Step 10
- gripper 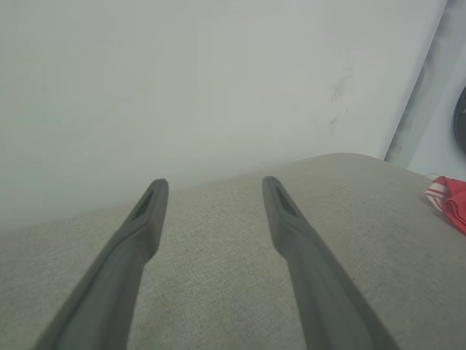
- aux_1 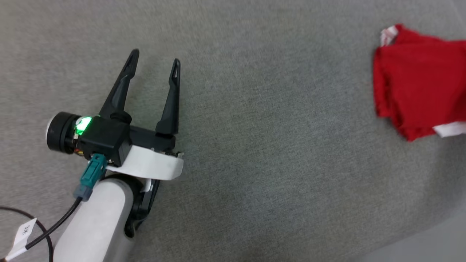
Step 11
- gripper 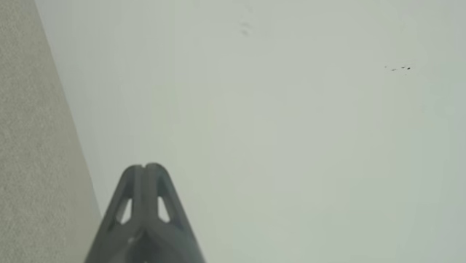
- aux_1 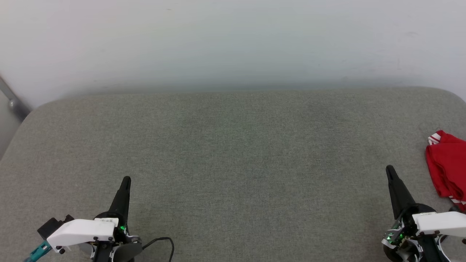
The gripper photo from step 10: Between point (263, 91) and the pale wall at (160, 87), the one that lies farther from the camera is point (263, 91).
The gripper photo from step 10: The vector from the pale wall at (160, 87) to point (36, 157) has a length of 22 cm.
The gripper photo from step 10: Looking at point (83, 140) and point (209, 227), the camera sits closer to point (209, 227).
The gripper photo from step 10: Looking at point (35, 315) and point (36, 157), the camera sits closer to point (35, 315).
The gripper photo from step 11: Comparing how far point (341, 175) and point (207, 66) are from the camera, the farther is point (341, 175).
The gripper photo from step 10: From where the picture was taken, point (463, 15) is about 65 cm away.
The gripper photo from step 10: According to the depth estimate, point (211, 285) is 19 cm from the camera.
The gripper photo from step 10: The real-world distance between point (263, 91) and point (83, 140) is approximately 38 cm.
